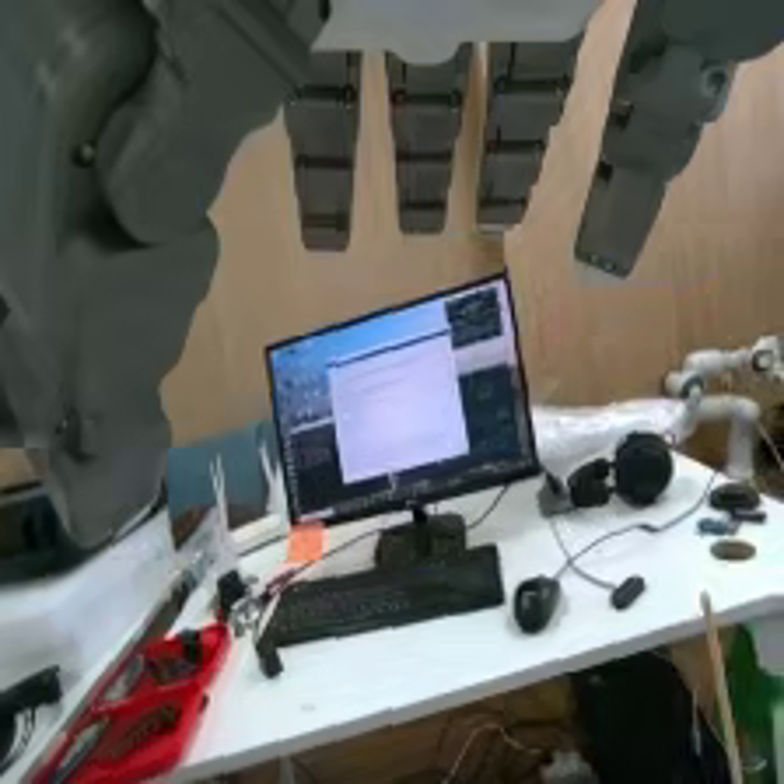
Give an estimate of the overall length of the monitor. I need it in metres.
Answer: about 0.53 m
How far does the monitor lie from the point of view of this shot in metres?
Answer: about 1.02 m
